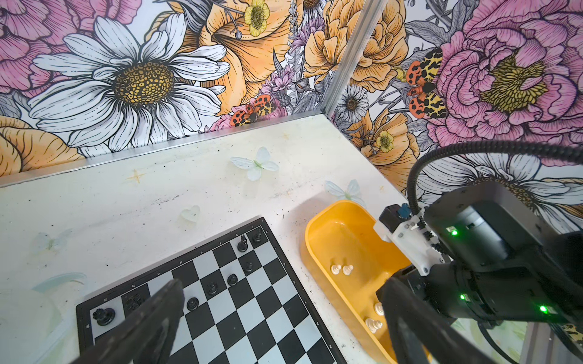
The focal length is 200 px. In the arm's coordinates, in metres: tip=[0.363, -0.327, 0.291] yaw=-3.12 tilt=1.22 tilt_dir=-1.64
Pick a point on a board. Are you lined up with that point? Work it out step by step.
Board: at (252, 315)
Going straight down, the gripper lands at: (235, 350)
Error right in the picture ≈ 0.020 m
Error up in the picture ≈ 0.039 m
Picture right, in the arm's axes = (cos(yaw), sin(yaw)) = (cos(-3.12), sin(-3.12)) = (-1.000, -0.022)
Picture up, in the arm's axes = (-sin(yaw), cos(yaw)) = (0.022, -1.000)
Move = error right × picture right + error up × picture up = 0.020 × (-1.000, -0.022) + 0.039 × (0.022, -1.000) = (-0.019, -0.039) m
Goal = tip + move = (0.363, -0.327) + (-0.019, -0.039) = (0.344, -0.366) m
Length of the move = √((-0.019)² + (-0.039)²) = 0.043 m
Lined up (within 0.02 m)? 0.043 ≥ 0.02, so no
